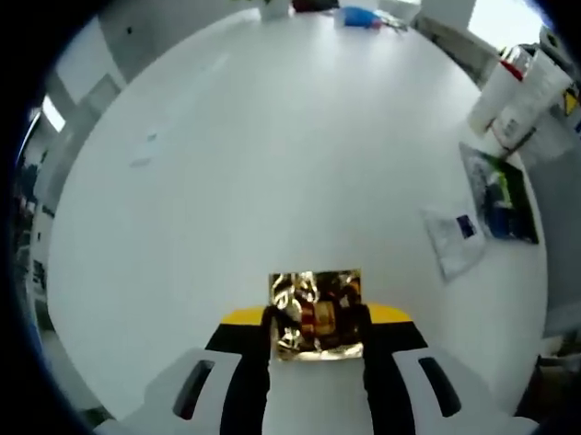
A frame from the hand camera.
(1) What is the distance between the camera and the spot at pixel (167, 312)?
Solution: 12.8 centimetres
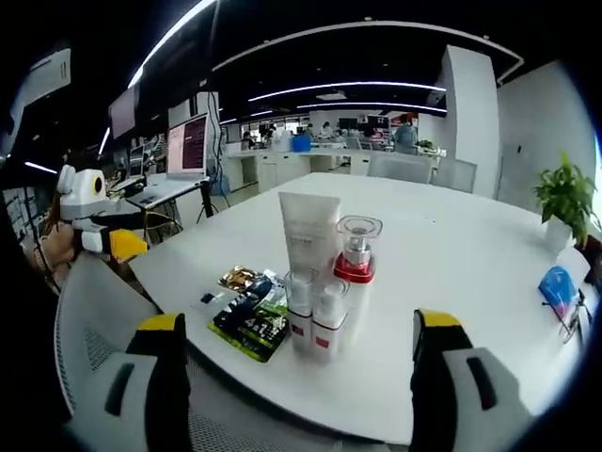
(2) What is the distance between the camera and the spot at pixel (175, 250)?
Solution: 45.1 centimetres
